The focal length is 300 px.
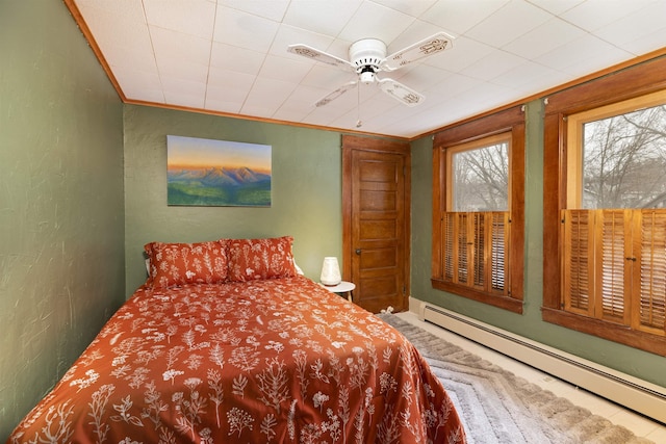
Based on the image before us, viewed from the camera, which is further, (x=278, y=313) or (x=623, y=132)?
(x=623, y=132)

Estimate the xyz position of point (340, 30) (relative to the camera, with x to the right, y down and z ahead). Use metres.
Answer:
(0.04, -1.07, 1.68)

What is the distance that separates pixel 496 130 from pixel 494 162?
1.10ft

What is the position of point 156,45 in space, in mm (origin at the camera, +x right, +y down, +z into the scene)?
(-1090, -1093, 1855)

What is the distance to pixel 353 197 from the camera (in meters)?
3.77

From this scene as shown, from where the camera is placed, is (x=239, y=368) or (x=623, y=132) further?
(x=623, y=132)

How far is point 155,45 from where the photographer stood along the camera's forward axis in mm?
1855

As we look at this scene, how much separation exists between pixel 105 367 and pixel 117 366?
0.13 ft

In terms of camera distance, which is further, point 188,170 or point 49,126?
point 188,170

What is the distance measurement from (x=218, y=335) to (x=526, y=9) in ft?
7.50

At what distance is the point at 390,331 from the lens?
5.40ft

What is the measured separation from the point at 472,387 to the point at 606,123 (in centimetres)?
225

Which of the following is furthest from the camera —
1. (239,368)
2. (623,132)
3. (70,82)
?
(623,132)

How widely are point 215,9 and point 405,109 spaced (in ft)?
6.30

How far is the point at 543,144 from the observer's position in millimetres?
2568

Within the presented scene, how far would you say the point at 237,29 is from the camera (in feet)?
5.56

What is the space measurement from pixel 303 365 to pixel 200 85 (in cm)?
228

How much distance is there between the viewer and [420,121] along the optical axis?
10.9ft

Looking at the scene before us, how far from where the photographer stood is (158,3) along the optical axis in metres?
1.49

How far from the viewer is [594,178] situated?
2.36 meters

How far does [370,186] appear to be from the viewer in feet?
12.7

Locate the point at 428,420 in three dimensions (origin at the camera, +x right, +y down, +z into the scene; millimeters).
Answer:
(504, 1052, 1589)

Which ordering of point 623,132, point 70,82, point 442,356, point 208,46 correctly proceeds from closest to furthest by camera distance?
point 70,82 → point 208,46 → point 623,132 → point 442,356
